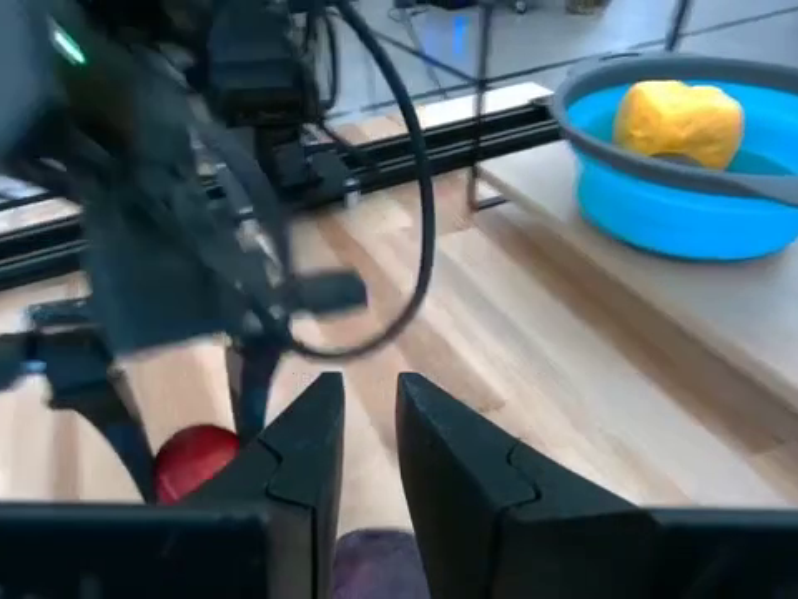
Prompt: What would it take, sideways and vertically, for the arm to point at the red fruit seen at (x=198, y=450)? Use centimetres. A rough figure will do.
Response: 7 cm to the left / 9 cm down

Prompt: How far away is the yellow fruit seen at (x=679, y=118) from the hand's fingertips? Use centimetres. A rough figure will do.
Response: approx. 36 cm

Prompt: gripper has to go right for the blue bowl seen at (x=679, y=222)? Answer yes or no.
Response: yes

